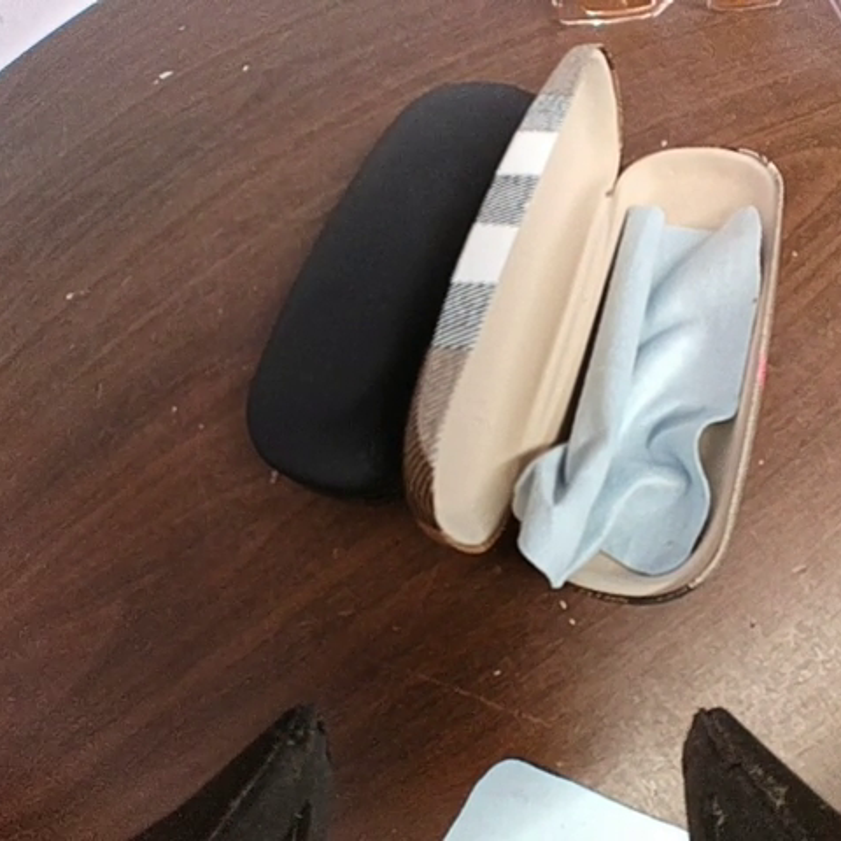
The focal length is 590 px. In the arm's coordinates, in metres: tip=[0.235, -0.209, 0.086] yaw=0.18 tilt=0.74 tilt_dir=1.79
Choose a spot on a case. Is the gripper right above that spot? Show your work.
Case: pixel (498, 381)
Where the gripper would land: (513, 694)
Gap right in the picture ≈ -0.003 m
Gap up in the picture ≈ 0.076 m
Picture right, in the arm's axes = (cos(yaw), sin(yaw)) = (cos(0.18), sin(0.18)) = (0.984, 0.179)
Picture up, in the arm's axes = (-sin(yaw), cos(yaw)) = (-0.179, 0.984)
Move = gap right * picture right + gap up * picture up = -0.003 * (0.984, 0.179) + 0.076 * (-0.179, 0.984) = (-0.017, 0.074) m
New position = tip + move = (0.235, -0.209) + (-0.017, 0.074) = (0.218, -0.135) m
Distance to move = sqrt((-0.017)^2 + 0.074^2) = 0.076 m
Lined up (within 0.02 m)? 0.076 >= 0.02, so no
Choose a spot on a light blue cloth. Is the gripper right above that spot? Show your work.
Light blue cloth: pixel (622, 491)
Where the gripper would land: (513, 694)
Gap right in the picture ≈ 0.030 m
Gap up in the picture ≈ 0.057 m
Picture right, in the arm's axes = (cos(yaw), sin(yaw)) = (cos(0.18), sin(0.18)) = (0.984, 0.179)
Picture up, in the arm's axes = (-sin(yaw), cos(yaw)) = (-0.179, 0.984)
Move = gap right * picture right + gap up * picture up = 0.030 * (0.984, 0.179) + 0.057 * (-0.179, 0.984) = (0.019, 0.061) m
New position = tip + move = (0.235, -0.209) + (0.019, 0.061) = (0.254, -0.148) m
Distance to move = sqrt(0.019^2 + 0.061^2) = 0.064 m
Lined up (within 0.02 m)? 0.064 >= 0.02, so no
